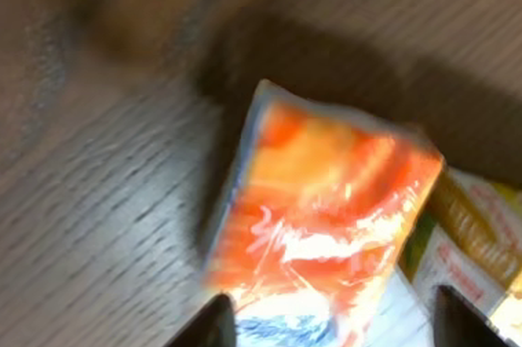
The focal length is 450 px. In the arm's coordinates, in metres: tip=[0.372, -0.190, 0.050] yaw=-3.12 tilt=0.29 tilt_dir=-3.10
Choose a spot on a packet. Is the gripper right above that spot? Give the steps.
Packet: pixel (333, 172)
Spot straight below the gripper: (299, 265)
Error right in the image ~ 0.009 m
Error up in the image ~ 0.025 m
Image right, in the arm's axes = (cos(yaw), sin(yaw)) = (cos(-3.12), sin(-3.12)) = (-1.000, -0.022)
Image up, in the arm's axes = (-sin(yaw), cos(yaw)) = (0.022, -1.000)
Move = error right * image right + error up * image up = 0.009 * (-1.000, -0.022) + 0.025 * (0.022, -1.000) = (-0.008, -0.025) m
Target = tip + move = (0.372, -0.190) + (-0.008, -0.025) = (0.364, -0.215) m
Distance to move = sqrt((-0.008)**2 + (-0.025)**2) = 0.026 m
Lined up (within 0.02 m)? 0.026 >= 0.02, so no
